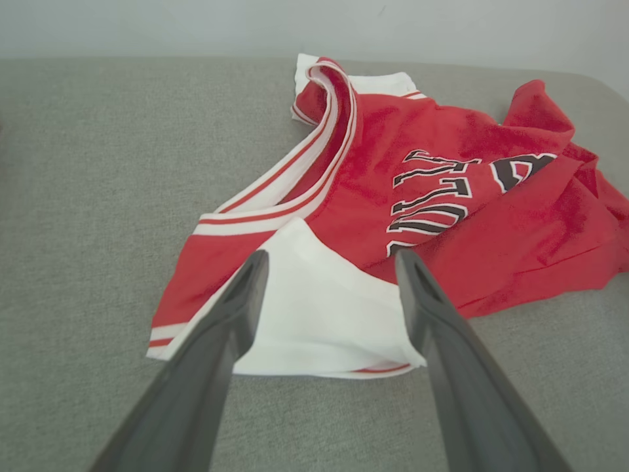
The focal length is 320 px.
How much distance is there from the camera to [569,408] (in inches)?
8.22

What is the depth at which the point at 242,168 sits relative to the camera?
248mm

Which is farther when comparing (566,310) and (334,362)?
(566,310)

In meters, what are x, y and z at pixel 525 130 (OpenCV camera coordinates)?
(0.170, -0.085, 0.247)

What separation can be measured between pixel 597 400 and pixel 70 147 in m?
0.42

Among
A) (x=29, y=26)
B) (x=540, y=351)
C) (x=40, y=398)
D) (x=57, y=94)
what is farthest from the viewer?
(x=29, y=26)

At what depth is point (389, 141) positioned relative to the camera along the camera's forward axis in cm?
26.1

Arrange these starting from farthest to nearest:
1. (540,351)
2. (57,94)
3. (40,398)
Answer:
(57,94) → (540,351) → (40,398)

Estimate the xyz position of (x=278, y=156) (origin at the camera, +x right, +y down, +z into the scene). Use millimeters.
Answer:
(-29, -64, 259)

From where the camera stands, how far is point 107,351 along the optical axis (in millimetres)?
176

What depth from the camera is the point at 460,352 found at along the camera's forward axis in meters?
0.07

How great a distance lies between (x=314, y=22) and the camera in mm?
464

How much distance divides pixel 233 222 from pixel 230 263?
0.090ft

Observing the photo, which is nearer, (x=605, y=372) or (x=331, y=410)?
(x=331, y=410)

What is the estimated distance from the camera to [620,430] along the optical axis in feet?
0.69

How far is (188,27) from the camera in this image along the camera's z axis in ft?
1.41

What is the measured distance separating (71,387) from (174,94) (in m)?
0.23

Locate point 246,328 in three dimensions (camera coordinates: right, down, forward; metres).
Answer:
(-0.017, 0.024, 0.084)

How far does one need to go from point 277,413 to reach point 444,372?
140mm

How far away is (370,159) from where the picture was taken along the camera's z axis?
25.1cm

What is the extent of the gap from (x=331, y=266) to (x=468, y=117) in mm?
205

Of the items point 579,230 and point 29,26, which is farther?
point 29,26

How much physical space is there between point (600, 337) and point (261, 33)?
1.742 ft
